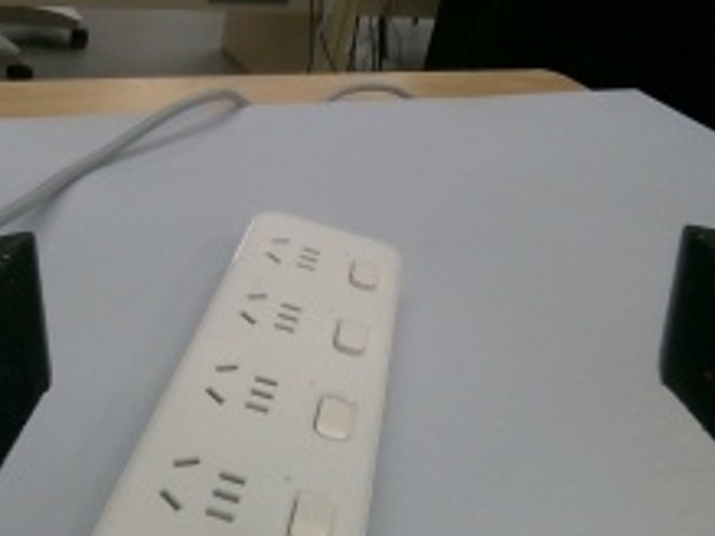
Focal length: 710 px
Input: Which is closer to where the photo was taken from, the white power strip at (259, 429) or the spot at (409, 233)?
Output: The white power strip at (259, 429).
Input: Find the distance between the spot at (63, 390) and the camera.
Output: About 10 inches.
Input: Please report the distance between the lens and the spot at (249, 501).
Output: About 8 inches.
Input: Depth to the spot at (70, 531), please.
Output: About 8 inches.
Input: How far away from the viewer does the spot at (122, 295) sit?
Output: About 12 inches.
